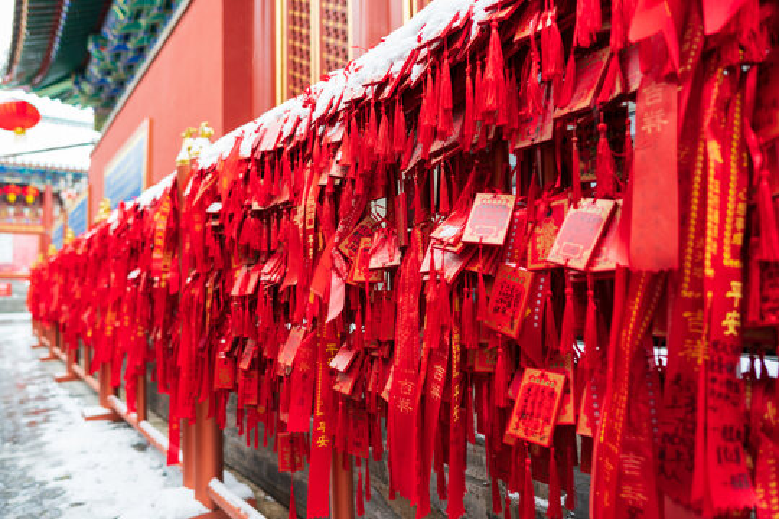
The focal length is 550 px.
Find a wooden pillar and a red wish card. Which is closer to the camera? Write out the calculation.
Wooden pillar: at (207, 453), depth ≈ 169.0 cm
Red wish card: at (537, 407), depth ≈ 75.6 cm
Comparison: 75.6 < 169.0
Closer to the camera: red wish card
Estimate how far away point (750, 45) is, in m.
0.593
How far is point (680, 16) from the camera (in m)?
0.625
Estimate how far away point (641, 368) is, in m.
0.671
